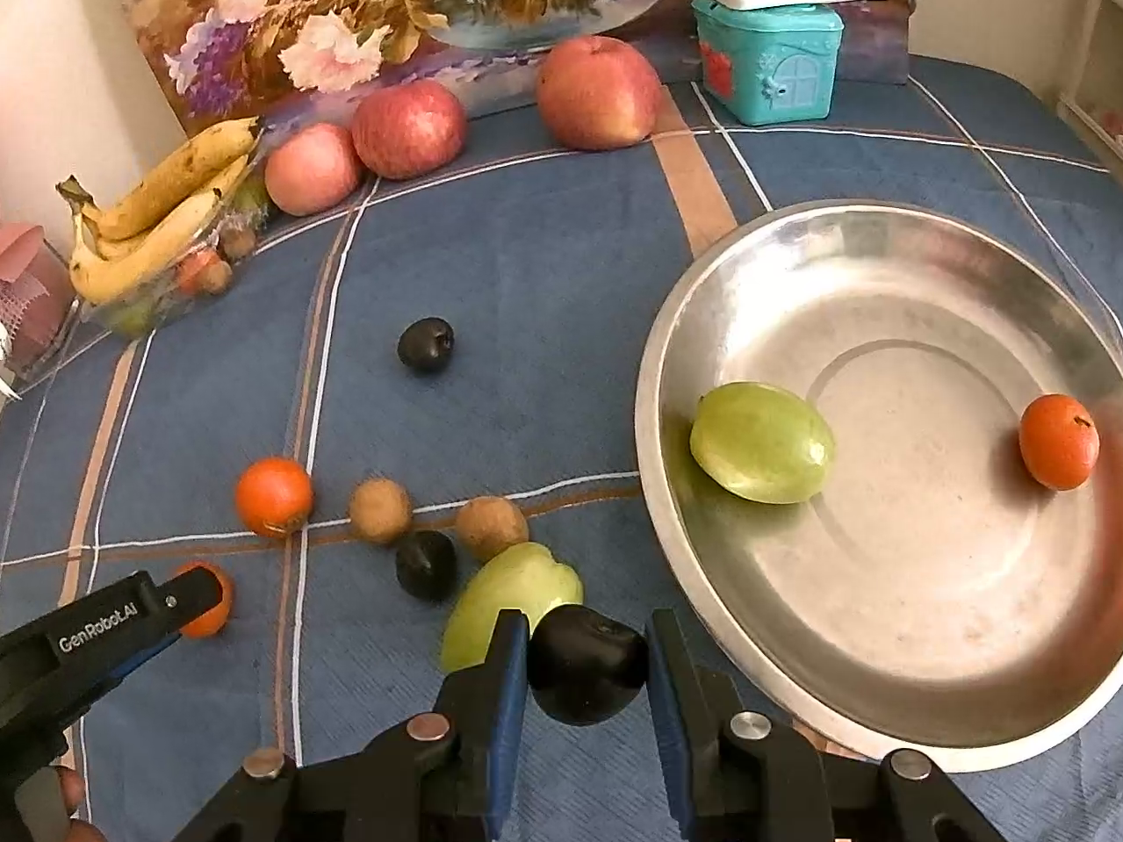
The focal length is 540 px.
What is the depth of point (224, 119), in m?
0.283
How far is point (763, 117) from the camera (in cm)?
26.8
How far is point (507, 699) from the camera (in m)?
0.086
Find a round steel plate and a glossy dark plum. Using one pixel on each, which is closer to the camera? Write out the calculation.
Round steel plate: at (935, 701), depth ≈ 14.1 cm
Glossy dark plum: at (588, 664), depth ≈ 10.5 cm
Comparison: 10.5 < 14.1
Answer: glossy dark plum
